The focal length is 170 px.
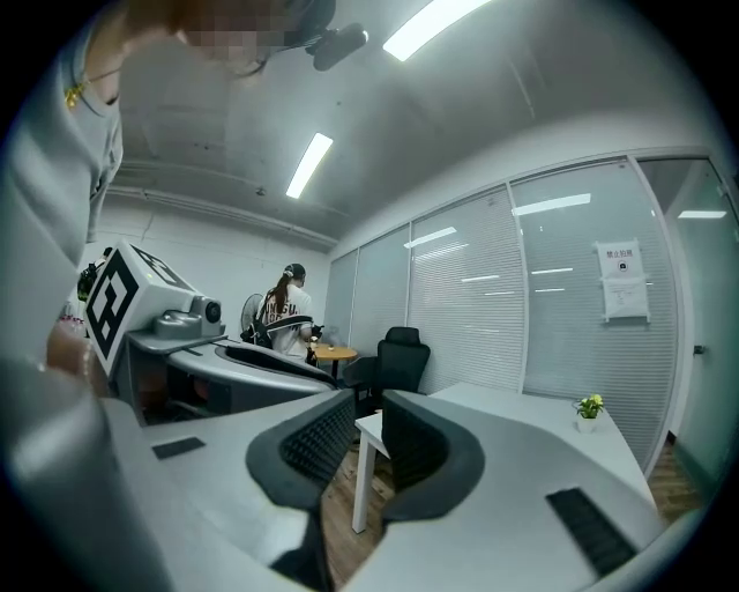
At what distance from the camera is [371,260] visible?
240.1 cm

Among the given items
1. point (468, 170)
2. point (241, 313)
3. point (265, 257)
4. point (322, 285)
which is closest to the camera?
point (468, 170)

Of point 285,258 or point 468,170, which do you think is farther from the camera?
point 285,258

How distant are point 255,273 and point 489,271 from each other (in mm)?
3375

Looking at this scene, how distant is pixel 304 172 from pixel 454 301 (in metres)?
2.132

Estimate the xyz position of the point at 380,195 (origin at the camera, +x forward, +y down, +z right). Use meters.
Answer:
(2.422, -1.592, 0.156)

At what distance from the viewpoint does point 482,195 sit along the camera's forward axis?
1.257m

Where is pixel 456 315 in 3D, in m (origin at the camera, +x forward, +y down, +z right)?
(1.348, 0.122, 0.714)

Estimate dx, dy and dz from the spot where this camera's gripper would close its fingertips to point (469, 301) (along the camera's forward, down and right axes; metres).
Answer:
(1.172, -0.046, 0.797)

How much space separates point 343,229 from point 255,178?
1.817m

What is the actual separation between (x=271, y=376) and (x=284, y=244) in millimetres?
3583

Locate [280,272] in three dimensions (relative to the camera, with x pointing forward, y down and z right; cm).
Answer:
(301.0, -52.2, -168.0)

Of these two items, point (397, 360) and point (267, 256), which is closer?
point (397, 360)

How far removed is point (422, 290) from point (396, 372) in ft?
2.674

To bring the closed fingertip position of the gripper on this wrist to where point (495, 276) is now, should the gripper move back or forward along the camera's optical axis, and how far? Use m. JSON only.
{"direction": "forward", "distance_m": 1.028}

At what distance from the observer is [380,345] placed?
168.6 cm

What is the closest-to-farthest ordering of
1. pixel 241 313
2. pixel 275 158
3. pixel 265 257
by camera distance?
pixel 275 158, pixel 241 313, pixel 265 257

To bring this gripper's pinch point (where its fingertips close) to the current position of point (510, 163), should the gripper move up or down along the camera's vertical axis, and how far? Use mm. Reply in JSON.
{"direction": "up", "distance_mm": 1235}

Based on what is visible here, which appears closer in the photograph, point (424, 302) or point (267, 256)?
point (424, 302)

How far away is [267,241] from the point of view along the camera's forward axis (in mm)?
2919

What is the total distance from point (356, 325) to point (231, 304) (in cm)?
217.9

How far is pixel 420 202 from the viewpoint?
1811 millimetres

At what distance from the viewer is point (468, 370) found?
118.8 cm

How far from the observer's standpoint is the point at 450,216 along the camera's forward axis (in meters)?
1.503

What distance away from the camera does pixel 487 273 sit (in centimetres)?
118.6

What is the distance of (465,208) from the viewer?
1.378 metres

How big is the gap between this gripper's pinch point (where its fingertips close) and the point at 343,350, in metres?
2.163
